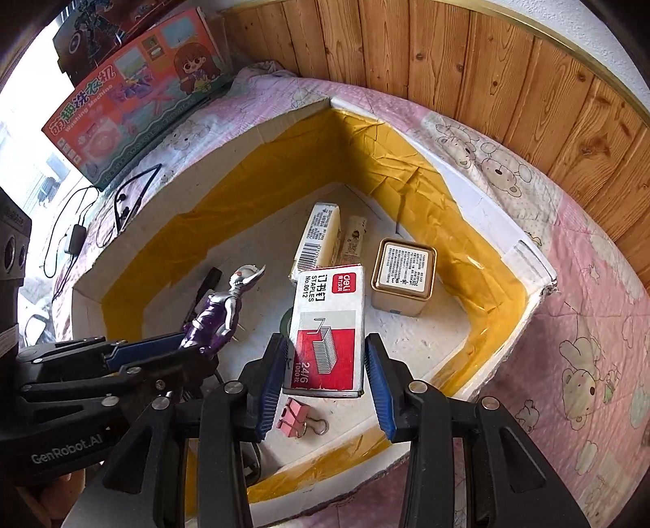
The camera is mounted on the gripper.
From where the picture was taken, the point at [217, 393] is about 7.3 centimetres away.
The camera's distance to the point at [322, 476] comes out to 10.6 centimetres.
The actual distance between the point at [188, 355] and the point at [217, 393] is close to 4.6 centimetres.
